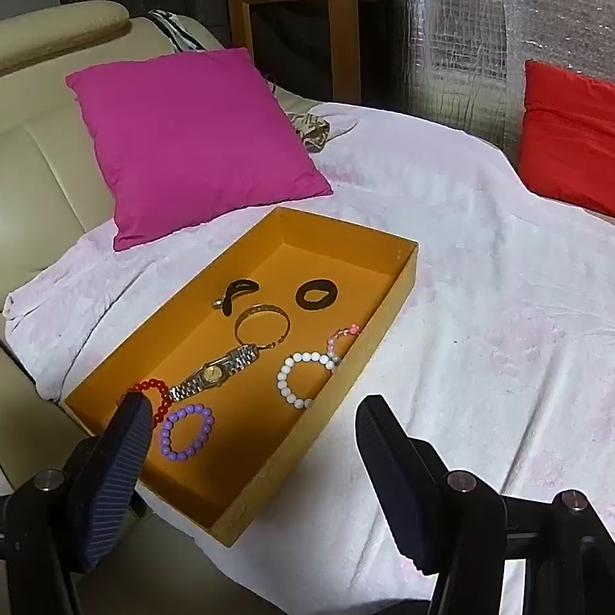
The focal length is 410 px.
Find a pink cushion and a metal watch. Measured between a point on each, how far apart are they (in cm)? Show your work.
Pink cushion: at (193, 138), depth ≈ 66.5 cm
Metal watch: at (218, 370), depth ≈ 41.8 cm
Offset across the image ≈ 34.8 cm
Depth offset = 66.5 − 41.8 = 24.7 cm
Straight-line distance = √(offset across the image² + depth offset²) = √(34.8² + 24.7²) = 42.7 cm
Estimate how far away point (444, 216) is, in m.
0.64
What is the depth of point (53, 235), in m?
0.65
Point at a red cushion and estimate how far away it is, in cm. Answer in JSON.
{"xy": [564, 147], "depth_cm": 72.6}
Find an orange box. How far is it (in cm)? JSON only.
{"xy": [260, 437], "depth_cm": 36.2}
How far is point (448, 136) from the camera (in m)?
0.77
